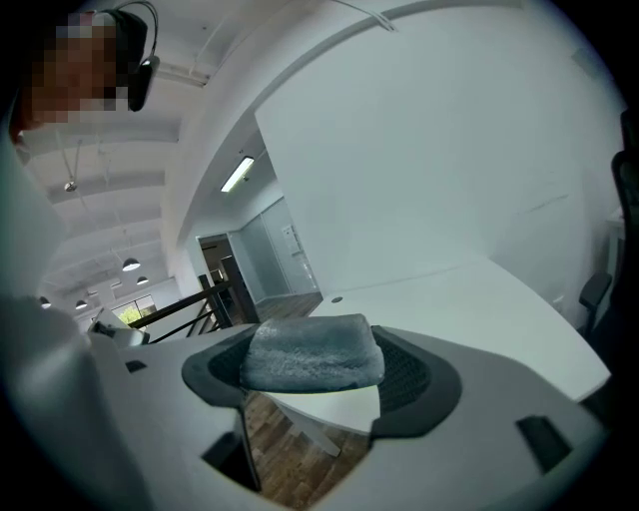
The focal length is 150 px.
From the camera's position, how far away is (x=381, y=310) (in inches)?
19.44

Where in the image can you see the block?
[313, 351]

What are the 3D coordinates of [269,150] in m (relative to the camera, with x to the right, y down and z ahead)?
(-0.315, -0.662, 0.831)

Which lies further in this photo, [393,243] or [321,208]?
[321,208]

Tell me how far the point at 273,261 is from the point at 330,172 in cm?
379.0

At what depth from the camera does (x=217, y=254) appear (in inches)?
166.34

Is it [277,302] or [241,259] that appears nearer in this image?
[277,302]

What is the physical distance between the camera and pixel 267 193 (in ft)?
11.51

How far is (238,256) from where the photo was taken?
4378mm

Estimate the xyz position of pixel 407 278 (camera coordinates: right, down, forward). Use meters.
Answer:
(0.416, 0.119, 0.634)

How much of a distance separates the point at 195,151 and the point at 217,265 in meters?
3.70

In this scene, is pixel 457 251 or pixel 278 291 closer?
pixel 457 251

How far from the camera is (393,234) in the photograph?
622 mm

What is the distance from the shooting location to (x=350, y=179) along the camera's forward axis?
2.138 feet

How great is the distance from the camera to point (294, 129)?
71.2 cm

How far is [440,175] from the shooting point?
0.46 m

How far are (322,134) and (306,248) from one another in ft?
2.05

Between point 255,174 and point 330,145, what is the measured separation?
11.626ft
